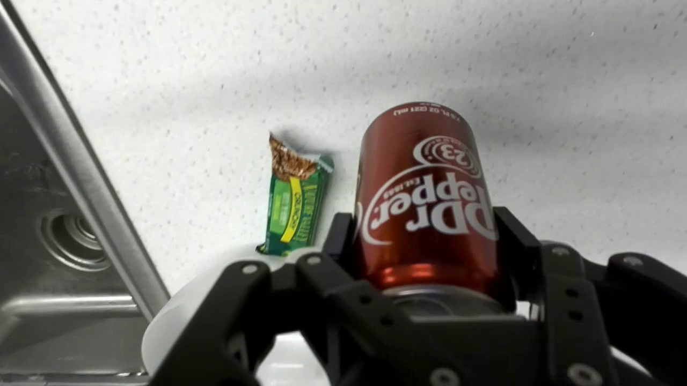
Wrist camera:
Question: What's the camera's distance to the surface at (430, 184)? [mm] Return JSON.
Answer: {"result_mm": 143}

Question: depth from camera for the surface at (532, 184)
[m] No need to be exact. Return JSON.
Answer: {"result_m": 0.31}

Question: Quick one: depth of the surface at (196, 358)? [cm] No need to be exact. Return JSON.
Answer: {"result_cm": 8}

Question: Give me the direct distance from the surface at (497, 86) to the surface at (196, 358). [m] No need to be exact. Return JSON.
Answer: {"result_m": 0.26}

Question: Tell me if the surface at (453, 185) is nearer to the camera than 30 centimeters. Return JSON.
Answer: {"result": true}

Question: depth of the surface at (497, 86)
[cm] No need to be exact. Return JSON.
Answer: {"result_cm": 28}

